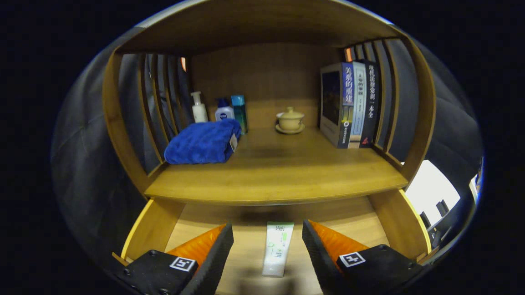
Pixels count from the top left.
- Adding atmospheric haze in post, where far objects fade toward gray, which of the tube or the lidded cup would keep more of its original color?
- the tube
- A robot reported the tube as the less distant object compared with the lidded cup. Was that report accurate?
- yes
